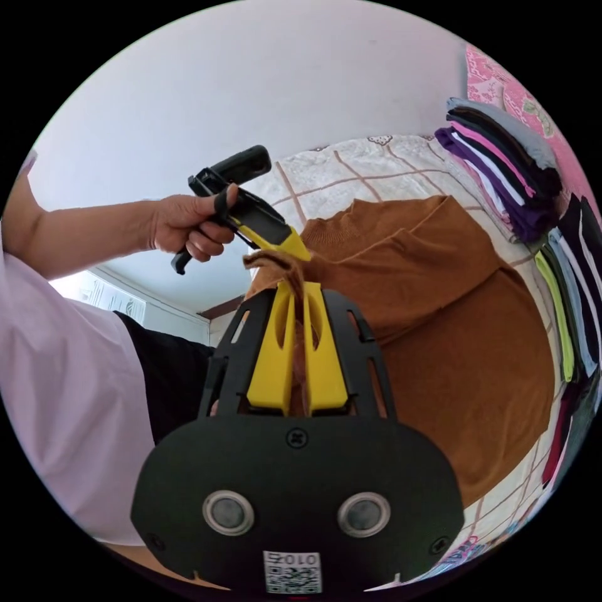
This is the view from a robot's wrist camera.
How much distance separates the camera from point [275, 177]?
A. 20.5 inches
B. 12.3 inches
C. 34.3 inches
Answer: A.
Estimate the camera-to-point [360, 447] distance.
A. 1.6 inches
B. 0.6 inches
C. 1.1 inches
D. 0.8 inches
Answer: A.
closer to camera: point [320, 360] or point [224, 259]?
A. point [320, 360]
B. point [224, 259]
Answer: A.
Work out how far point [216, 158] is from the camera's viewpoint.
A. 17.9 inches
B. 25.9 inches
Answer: A.
